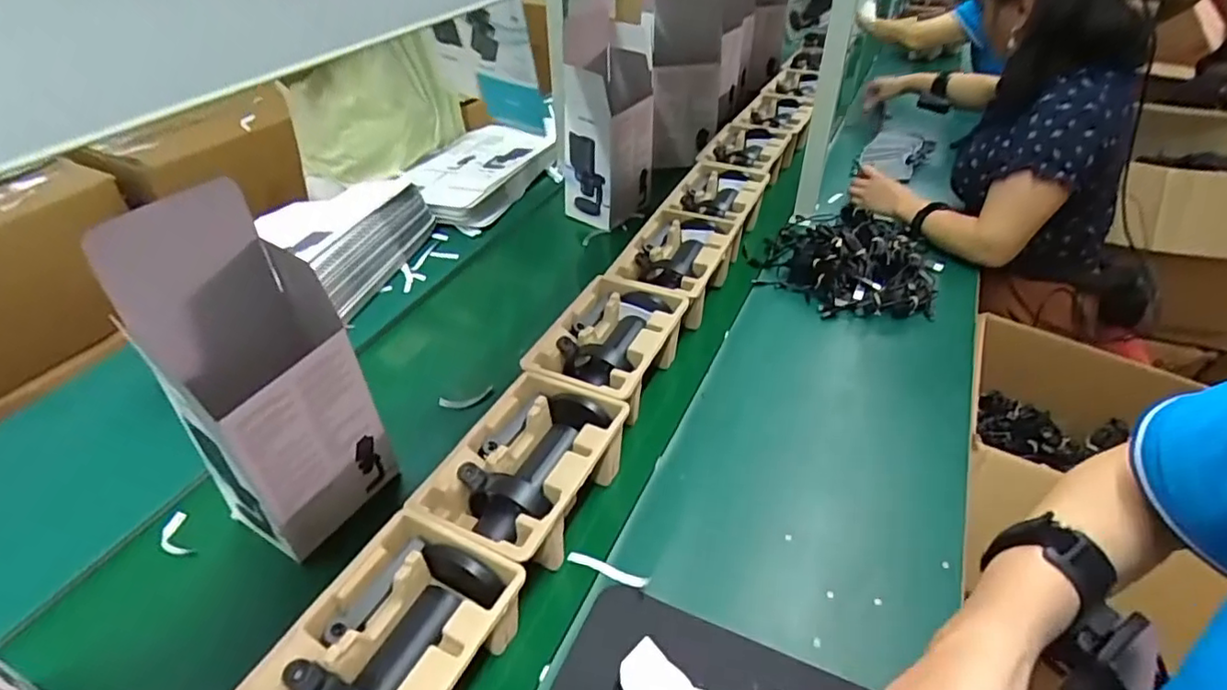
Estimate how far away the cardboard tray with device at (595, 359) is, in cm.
85.0
